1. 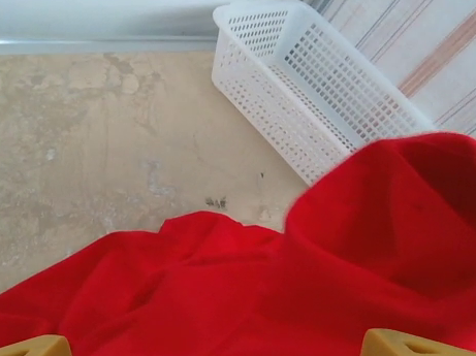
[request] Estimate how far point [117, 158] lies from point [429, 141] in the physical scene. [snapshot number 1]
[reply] That's roughly 37.5 centimeters.
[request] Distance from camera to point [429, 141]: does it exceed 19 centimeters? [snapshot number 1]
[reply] no
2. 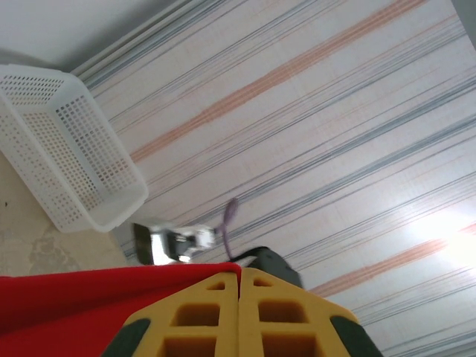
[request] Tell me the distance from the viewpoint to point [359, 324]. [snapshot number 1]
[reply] About 14.1 centimeters.
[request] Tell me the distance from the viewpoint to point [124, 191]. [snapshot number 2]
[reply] Approximately 75.1 centimeters.
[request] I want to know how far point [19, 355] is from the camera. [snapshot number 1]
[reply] The camera is 7.6 centimeters from point [19, 355].
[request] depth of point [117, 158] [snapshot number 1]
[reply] It's 46.0 centimeters away.
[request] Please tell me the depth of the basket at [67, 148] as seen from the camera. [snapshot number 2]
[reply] It's roughly 70.5 centimeters from the lens.
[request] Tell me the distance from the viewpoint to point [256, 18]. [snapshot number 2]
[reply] Its depth is about 68.5 centimeters.
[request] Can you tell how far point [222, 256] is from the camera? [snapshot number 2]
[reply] It's about 75.9 centimeters away.
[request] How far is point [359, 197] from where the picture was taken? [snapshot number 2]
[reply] About 69.2 centimeters from the camera.
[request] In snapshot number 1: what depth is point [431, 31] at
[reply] About 65.7 centimeters.
